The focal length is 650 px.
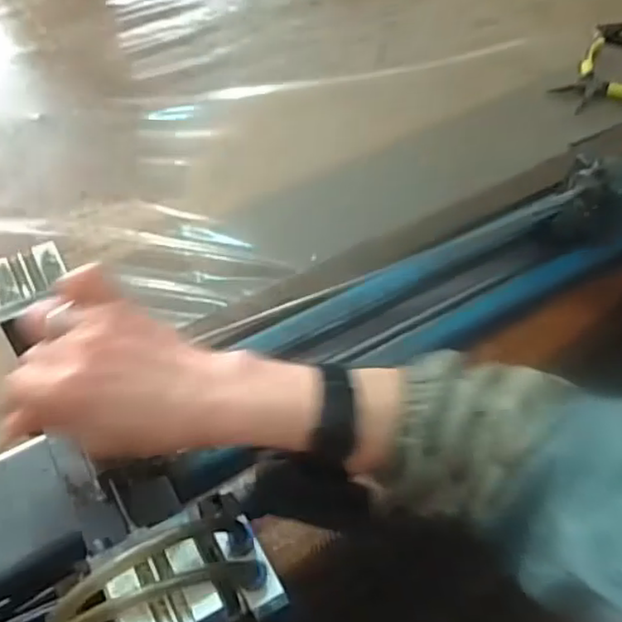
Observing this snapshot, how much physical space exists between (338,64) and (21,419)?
0.618m

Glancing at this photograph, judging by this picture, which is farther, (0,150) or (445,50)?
(445,50)

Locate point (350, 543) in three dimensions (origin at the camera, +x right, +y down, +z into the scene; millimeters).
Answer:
(27, 160, 455)

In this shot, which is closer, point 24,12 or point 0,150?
point 0,150

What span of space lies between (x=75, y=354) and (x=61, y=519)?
15.1 centimetres

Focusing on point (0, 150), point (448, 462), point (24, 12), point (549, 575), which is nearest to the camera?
point (549, 575)

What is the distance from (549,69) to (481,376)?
652mm

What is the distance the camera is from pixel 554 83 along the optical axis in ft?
2.790

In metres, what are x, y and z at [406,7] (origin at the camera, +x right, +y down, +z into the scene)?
(0.138, -0.442, 0.943)

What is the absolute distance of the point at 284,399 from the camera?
0.345 m

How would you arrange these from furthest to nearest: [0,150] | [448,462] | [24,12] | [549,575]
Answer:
[24,12]
[0,150]
[448,462]
[549,575]

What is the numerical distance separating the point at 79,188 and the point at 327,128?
11.45 inches

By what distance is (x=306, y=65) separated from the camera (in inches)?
31.87

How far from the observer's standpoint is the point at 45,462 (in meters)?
0.434

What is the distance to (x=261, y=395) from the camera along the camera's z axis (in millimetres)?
348

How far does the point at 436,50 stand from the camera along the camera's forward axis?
0.901 meters

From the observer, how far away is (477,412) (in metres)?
0.348

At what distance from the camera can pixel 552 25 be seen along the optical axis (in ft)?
2.999

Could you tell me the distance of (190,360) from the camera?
0.358 metres

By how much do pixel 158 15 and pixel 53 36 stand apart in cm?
13.8

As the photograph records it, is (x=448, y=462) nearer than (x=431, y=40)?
Yes

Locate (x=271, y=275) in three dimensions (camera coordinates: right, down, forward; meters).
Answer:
(-0.039, -0.035, 0.634)

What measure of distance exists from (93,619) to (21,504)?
13.4 centimetres
